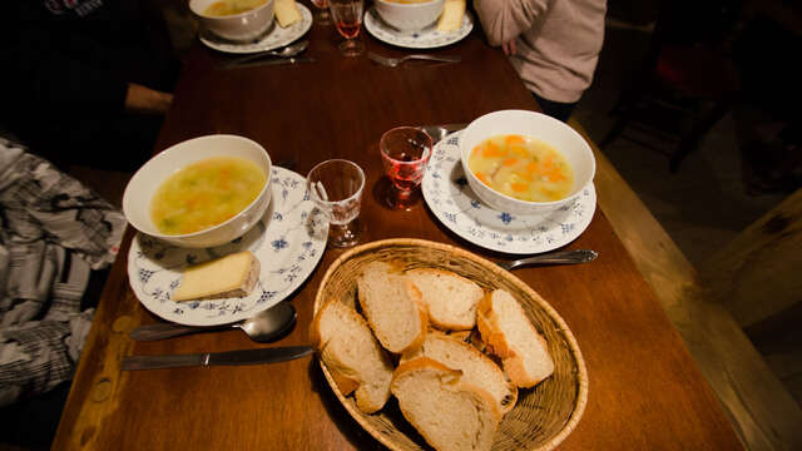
Weighing the white ceramic soup bowl at (179, 162) against the metal spoon at (251, 326) for camera distance, the nearer is the metal spoon.
The cutlery on table at (216, 358) lies at roughly 464 millimetres from the camera.
Of the bread slice at (469, 367) and the white dinner plate at (266, 239), the one with the larger depth is the white dinner plate.
The camera sees the spot at pixel (360, 125) at a depth of 711 millimetres.
The camera's distance to the spot at pixel (181, 310) comes out to 483 millimetres.
Between the cutlery on table at (216, 358) and the bread slice at (469, 367), the distance is 263 millimetres.
Seen from the camera, the spot at pixel (90, 271) lies at a depth of 731 millimetres.
From the viewpoint of this photo, the spot at pixel (436, 88) is 771 millimetres away.
